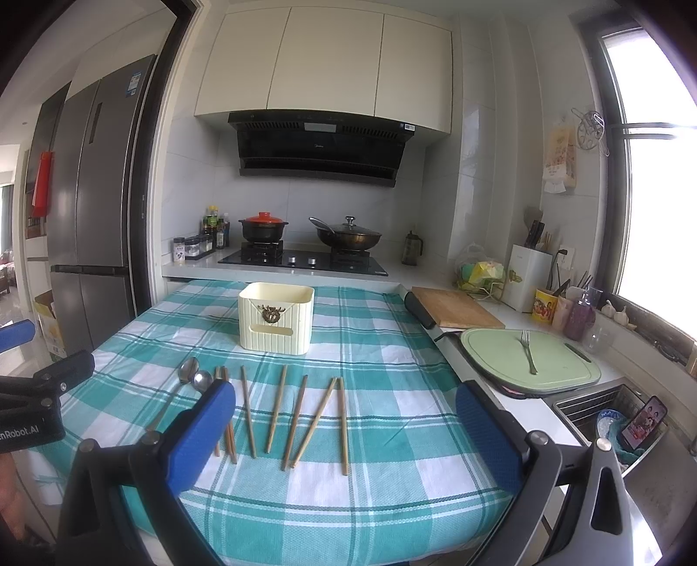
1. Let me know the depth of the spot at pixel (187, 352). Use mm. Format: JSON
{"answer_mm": 520}
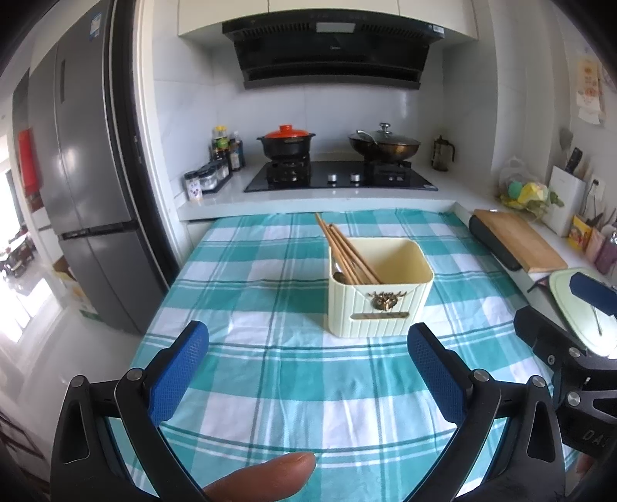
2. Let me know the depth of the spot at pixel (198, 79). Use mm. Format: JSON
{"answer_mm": 806}
